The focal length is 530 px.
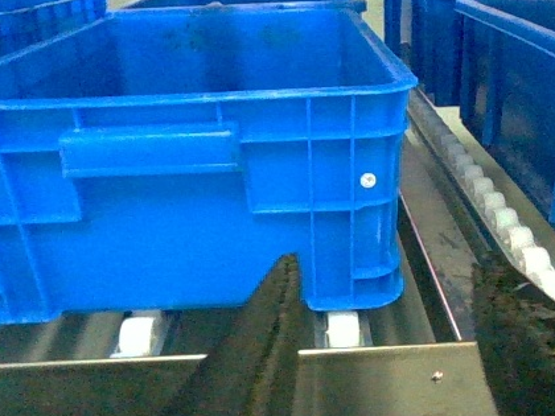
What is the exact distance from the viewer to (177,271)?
37.1 cm

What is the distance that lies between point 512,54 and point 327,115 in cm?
32.9

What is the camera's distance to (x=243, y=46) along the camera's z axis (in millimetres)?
703

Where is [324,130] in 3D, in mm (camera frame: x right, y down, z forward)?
(28, -47, 316)

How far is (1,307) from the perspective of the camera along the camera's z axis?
1.275 feet

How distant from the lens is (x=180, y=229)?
353mm

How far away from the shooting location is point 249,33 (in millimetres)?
695

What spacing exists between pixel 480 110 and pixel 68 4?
73.2cm

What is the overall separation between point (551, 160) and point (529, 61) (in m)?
0.103

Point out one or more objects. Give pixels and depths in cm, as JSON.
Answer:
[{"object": "crate", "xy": [161, 153], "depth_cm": 31.0}]

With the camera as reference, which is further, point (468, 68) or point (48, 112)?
point (468, 68)

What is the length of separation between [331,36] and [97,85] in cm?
29.9

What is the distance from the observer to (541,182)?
0.494 m

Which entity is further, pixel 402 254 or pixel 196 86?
pixel 196 86

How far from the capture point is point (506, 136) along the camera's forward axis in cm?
58.3

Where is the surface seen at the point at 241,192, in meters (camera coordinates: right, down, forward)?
(-0.023, -0.010, 0.337)

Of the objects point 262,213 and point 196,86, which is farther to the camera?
point 196,86

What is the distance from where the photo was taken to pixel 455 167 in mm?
628
